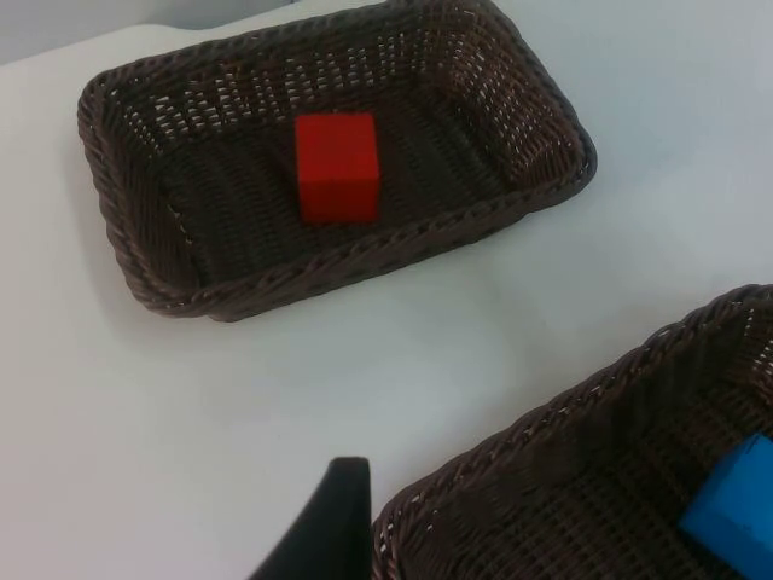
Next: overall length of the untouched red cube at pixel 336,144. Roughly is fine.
Probably 7 cm.
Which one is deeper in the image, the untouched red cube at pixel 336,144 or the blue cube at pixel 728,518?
The untouched red cube is more distant.
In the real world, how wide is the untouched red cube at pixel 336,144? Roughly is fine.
Just about 5 cm.
